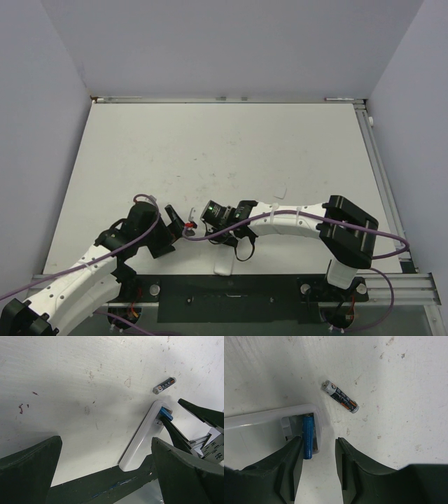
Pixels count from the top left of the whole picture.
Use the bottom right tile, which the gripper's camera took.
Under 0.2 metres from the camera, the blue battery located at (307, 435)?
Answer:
Yes.
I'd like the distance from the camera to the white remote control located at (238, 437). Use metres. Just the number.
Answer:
0.120
